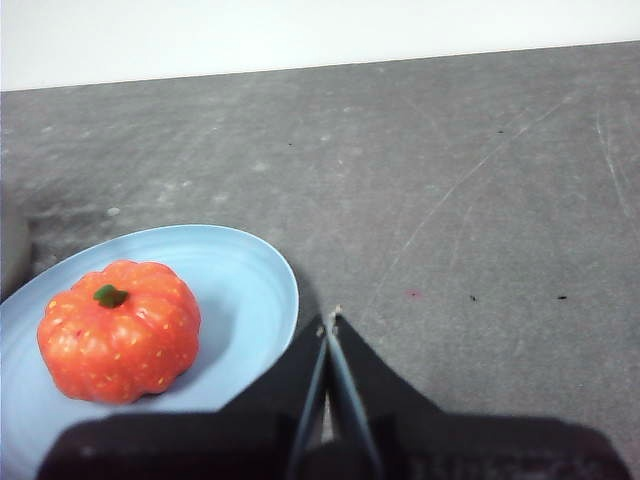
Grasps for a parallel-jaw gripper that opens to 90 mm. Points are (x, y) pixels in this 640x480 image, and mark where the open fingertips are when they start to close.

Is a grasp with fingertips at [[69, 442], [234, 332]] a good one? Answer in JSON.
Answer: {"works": false, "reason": "slips"}

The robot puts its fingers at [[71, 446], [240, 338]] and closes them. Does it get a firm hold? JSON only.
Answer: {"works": false, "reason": "slips"}

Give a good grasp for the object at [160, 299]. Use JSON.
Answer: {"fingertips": [[39, 376], [200, 289]]}

